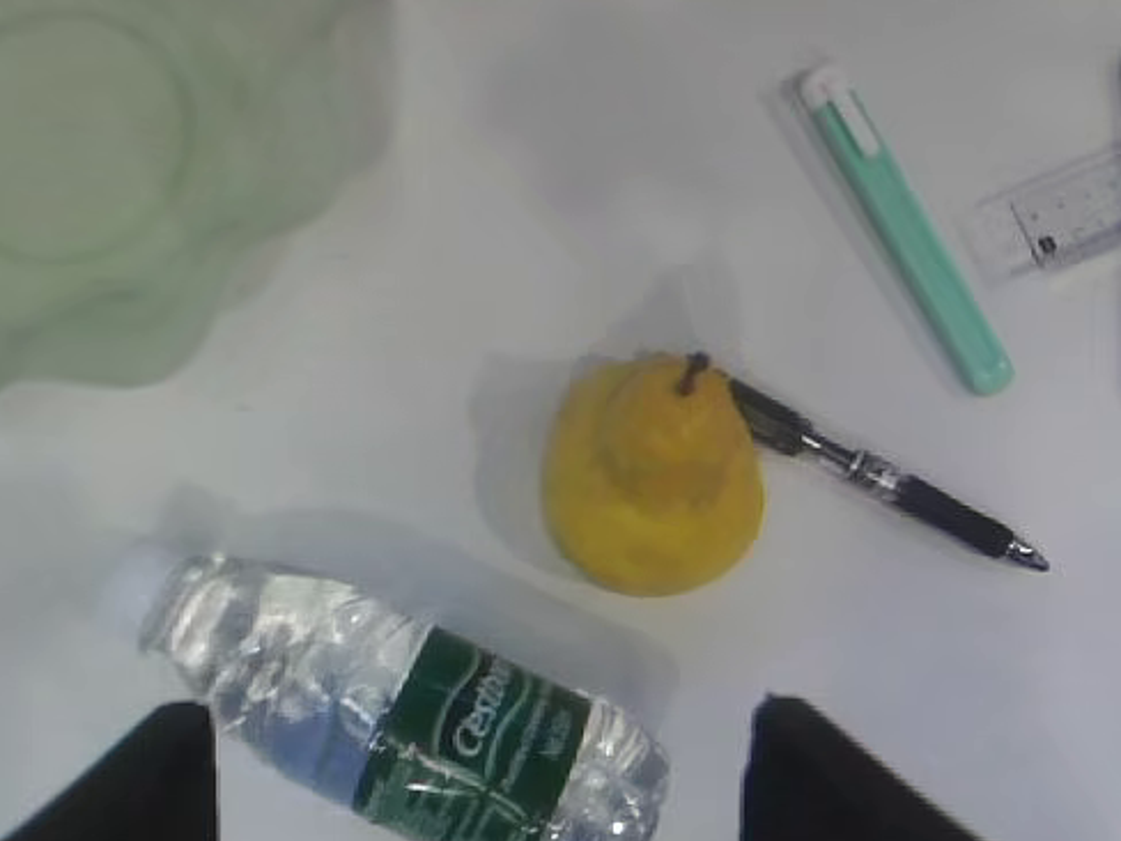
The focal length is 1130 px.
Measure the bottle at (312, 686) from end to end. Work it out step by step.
True size: about 18.9 cm
Edge pixels: (109, 595), (652, 840)
Size in pixels = sqrt((652 - 109)^2 + (840 - 595)^2) = 596 px
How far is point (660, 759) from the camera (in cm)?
32.8
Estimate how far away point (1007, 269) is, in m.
0.389
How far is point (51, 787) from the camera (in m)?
0.367
